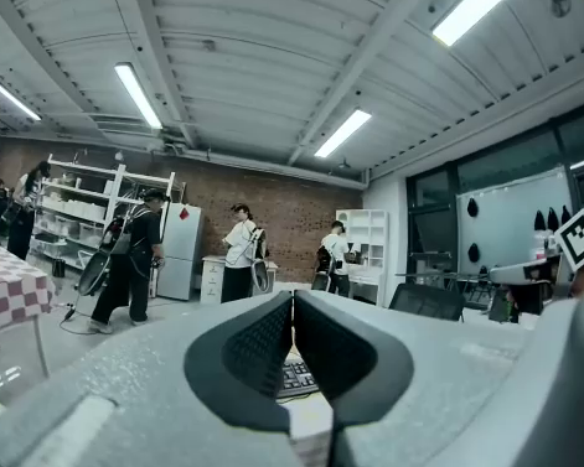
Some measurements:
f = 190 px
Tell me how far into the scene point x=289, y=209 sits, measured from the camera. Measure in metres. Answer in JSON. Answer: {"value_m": 3.834}
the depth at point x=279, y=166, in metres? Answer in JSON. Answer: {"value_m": 3.342}
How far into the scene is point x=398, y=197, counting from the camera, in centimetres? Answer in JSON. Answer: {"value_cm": 320.0}
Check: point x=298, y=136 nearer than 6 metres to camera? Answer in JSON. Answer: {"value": true}
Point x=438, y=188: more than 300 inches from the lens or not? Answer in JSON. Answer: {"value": false}
